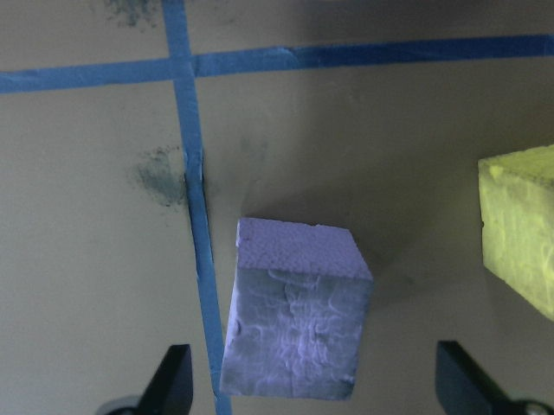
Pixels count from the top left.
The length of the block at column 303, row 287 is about 8.2 cm.
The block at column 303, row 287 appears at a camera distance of 16.3 cm.
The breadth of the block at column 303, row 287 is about 5.5 cm.
